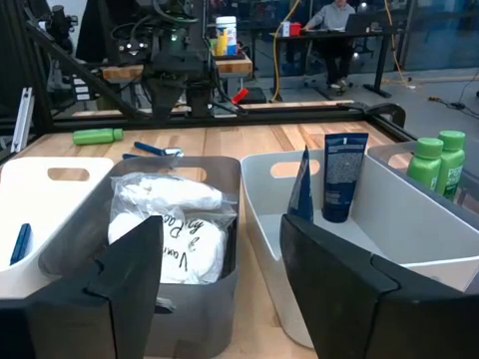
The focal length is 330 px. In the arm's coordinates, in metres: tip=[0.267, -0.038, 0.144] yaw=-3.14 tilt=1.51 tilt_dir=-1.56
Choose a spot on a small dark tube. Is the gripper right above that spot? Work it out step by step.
Small dark tube: at (344, 176)
Spot straight below the gripper: below the image
Offset right in the image ≈ 0.141 m
Offset up in the image ≈ 0.231 m
Image right, in the arm's axes = (cos(yaw), sin(yaw)) = (cos(-3.14), sin(-3.14)) = (-1.000, -0.002)
Image up, in the arm's axes = (-sin(yaw), cos(yaw)) = (0.002, -1.000)
Move = offset right * image right + offset up * image up = 0.141 * (-1.000, -0.002) + 0.231 * (0.002, -1.000) = (-0.141, -0.231) m
Goal = tip + move = (0.267, -0.038) + (-0.141, -0.231) = (0.126, -0.269) m
Length of the move = sqrt((-0.141)^2 + (-0.231)^2) = 0.271 m
Lined up (within 0.02 m)? 0.271 >= 0.02, so no
